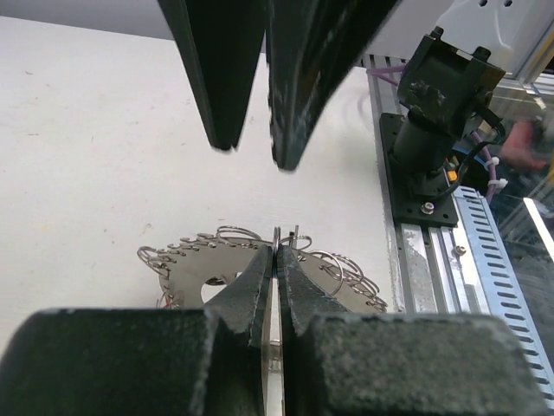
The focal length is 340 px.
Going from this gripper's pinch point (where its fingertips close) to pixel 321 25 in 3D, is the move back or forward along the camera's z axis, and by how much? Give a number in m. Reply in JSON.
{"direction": "back", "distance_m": 0.055}

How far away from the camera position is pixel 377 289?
0.30m

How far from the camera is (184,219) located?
337 mm

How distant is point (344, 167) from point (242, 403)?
1.226 feet

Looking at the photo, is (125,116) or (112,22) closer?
(125,116)

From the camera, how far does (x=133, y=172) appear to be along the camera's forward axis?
372mm

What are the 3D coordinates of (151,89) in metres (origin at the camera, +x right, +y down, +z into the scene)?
(-0.179, -0.173, 0.481)

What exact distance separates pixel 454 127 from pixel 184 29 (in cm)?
31.2

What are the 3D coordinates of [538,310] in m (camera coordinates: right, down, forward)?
(0.241, 0.092, 0.310)

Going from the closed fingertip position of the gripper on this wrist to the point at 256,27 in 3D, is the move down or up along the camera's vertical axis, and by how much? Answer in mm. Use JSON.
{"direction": "up", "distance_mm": 88}

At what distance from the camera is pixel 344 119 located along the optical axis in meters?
0.48

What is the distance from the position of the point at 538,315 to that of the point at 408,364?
0.37m

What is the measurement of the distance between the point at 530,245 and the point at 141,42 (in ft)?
2.08

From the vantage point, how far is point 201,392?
0.03 m

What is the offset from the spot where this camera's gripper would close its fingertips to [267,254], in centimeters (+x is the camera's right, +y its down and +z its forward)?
(-0.4, -0.2, -1.9)

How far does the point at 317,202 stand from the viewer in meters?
0.37

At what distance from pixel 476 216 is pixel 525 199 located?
0.08m

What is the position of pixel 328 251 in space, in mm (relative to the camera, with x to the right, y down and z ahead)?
(49, 39, 328)

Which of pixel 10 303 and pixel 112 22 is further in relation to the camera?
pixel 112 22

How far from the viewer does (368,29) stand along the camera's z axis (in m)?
0.11

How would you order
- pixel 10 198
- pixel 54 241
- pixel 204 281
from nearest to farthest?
1. pixel 204 281
2. pixel 54 241
3. pixel 10 198

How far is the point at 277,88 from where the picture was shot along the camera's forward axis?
10.1 centimetres

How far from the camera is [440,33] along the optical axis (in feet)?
1.02

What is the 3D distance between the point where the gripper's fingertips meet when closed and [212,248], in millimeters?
47

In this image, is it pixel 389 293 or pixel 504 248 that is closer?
pixel 389 293

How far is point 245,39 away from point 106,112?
38.2 cm

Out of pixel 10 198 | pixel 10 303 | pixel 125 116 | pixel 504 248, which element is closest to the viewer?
pixel 10 303
